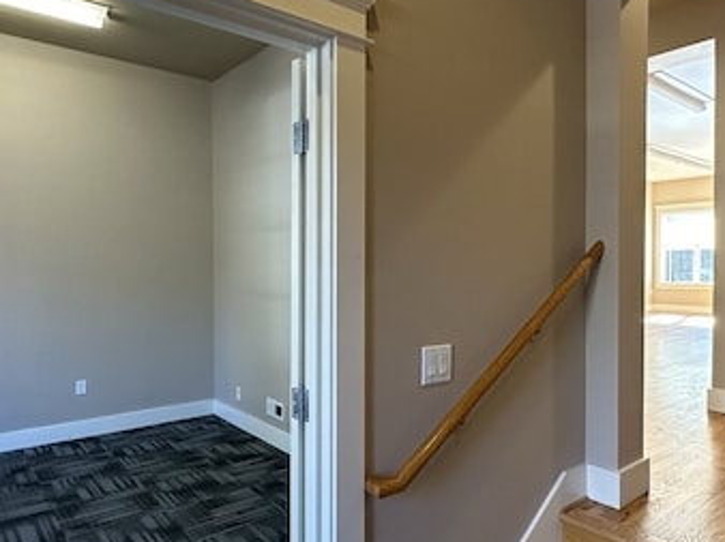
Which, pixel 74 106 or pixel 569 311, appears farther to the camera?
pixel 74 106

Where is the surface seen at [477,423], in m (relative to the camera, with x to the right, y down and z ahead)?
(0.40, 0.51, 1.71)

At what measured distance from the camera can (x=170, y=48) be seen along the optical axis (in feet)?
14.4

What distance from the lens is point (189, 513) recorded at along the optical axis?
3.20 meters

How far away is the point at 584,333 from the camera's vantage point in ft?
6.63

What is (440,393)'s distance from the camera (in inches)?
63.7

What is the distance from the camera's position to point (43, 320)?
177 inches

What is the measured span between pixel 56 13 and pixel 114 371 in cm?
265

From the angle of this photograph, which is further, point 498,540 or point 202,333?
point 202,333

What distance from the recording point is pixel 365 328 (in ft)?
4.80

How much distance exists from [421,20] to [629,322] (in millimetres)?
1357

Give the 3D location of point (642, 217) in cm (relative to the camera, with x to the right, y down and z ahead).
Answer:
(115, -22, 199)

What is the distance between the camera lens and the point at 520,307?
181cm

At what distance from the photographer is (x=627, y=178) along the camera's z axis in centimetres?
195

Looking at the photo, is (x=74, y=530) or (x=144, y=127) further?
(x=144, y=127)

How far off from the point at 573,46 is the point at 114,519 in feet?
11.0

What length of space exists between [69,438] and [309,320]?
153 inches

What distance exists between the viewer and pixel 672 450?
8.38ft

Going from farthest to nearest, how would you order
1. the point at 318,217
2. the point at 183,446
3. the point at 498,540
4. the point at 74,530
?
the point at 183,446
the point at 74,530
the point at 498,540
the point at 318,217

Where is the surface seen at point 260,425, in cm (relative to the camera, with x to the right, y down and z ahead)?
(-75, 124, 443)

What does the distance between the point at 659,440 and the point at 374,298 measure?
88.6 inches

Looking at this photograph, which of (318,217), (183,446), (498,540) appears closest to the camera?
(318,217)

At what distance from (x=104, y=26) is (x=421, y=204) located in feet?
11.6
